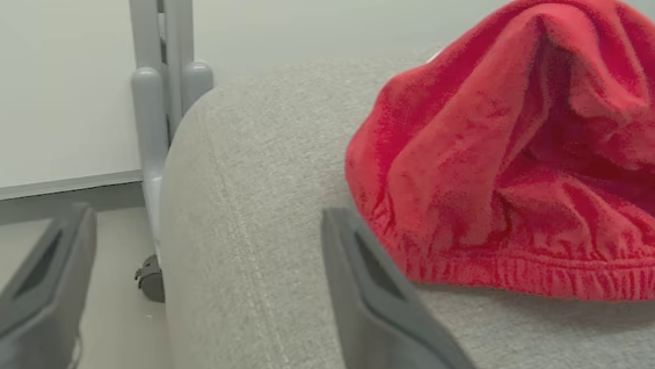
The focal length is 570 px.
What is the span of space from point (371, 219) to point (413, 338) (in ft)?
0.627

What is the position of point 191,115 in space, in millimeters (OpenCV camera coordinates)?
(-112, -57, 462)

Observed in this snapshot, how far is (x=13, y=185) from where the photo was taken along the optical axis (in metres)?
0.721

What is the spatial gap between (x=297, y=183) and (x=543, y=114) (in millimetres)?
152

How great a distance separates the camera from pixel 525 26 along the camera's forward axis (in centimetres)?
20.3

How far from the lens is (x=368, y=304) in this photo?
0.090 metres

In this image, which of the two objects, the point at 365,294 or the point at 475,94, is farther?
the point at 475,94

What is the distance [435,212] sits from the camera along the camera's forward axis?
24.0cm

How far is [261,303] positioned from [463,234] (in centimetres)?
10.3

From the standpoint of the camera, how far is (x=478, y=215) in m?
0.238

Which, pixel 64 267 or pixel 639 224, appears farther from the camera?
pixel 639 224

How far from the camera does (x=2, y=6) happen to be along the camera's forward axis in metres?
0.594

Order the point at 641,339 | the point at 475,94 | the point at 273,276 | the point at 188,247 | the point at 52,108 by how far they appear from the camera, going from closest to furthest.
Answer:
the point at 475,94
the point at 641,339
the point at 273,276
the point at 188,247
the point at 52,108

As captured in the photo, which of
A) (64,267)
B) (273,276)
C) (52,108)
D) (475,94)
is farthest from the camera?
(52,108)

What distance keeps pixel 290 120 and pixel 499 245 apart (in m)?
0.185

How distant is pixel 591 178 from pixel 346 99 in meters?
0.201

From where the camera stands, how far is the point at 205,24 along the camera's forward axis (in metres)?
0.703

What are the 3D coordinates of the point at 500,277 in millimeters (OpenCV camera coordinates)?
(68, 38, 255)

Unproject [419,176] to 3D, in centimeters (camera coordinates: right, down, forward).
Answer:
(3.5, -0.3, 24.1)

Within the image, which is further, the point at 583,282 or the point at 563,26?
the point at 583,282

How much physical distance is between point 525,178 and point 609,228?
3.3 centimetres

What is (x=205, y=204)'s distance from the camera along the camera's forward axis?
368mm

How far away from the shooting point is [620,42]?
205 millimetres
